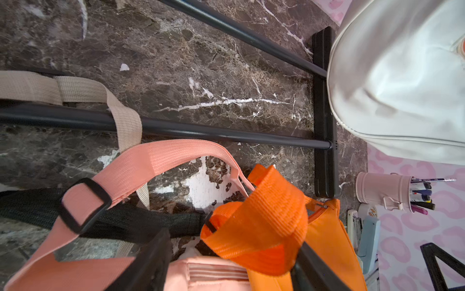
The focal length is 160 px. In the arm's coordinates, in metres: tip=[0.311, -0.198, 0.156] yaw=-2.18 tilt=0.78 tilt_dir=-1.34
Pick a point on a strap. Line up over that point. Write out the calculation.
Strap: pixel (149, 159)
Going straight down, the gripper lands at: (167, 194)
Error right in the image ≈ -0.029 m
Error up in the image ≈ 0.043 m
Image right, in the arm's axes = (cos(yaw), sin(yaw)) = (cos(-2.18), sin(-2.18)) = (-0.572, -0.820)
Image up, in the arm's axes = (-sin(yaw), cos(yaw)) = (0.820, -0.572)
Move = error right * image right + error up * image up = -0.029 * (-0.572, -0.820) + 0.043 * (0.820, -0.572) = (0.052, -0.001) m
Target = tip + move = (0.311, -0.198) + (0.052, -0.001) = (0.363, -0.199) m
Length of the move = sqrt(0.052^2 + (-0.001)^2) = 0.052 m
Lined up before the move (within 0.02 m)? 0.052 >= 0.02, so no
